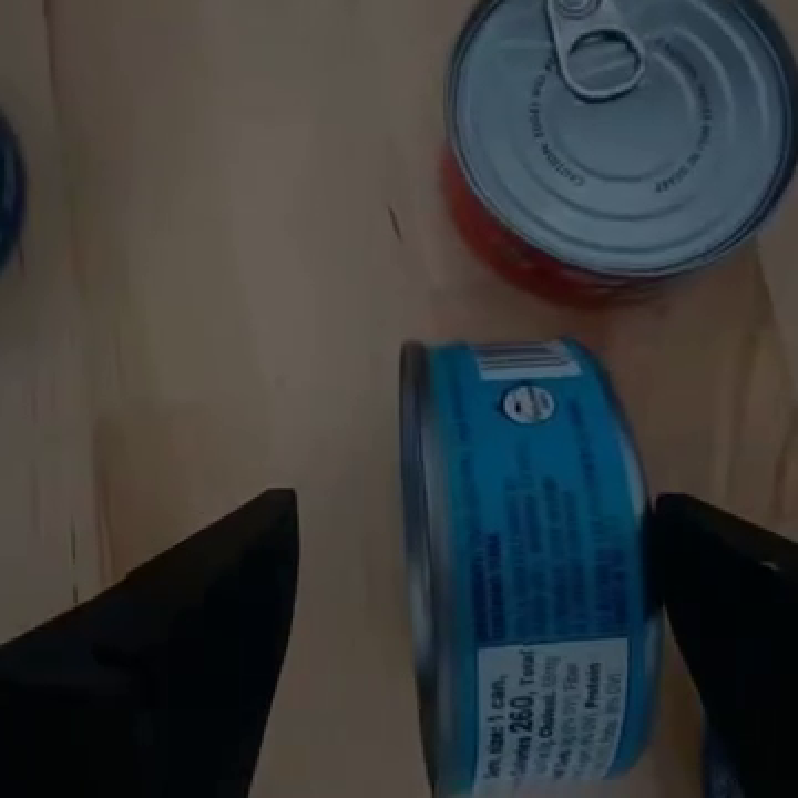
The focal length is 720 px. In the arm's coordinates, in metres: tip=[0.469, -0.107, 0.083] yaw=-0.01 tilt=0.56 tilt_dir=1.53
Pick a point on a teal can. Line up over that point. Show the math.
Teal can: at (533, 557)
Where the gripper would land: (487, 530)
Error right in the image ≈ 0.007 m
Error up in the image ≈ -0.004 m
Image right, in the arm's axes = (cos(yaw), sin(yaw)) = (cos(-0.01), sin(-0.01)) = (1.000, -0.010)
Image up, in the arm's axes = (-sin(yaw), cos(yaw)) = (0.010, 1.000)
Move = error right × image right + error up × image up = 0.007 × (1.000, -0.010) + (-0.004) × (0.010, 1.000) = (0.007, -0.004) m
New position = tip + move = (0.469, -0.107) + (0.007, -0.004) = (0.476, -0.111) m
Distance to move = √(0.007² + (-0.004)²) = 0.008 m
Lined up already (within 0.02 m)? 0.008 < 0.02, so yes
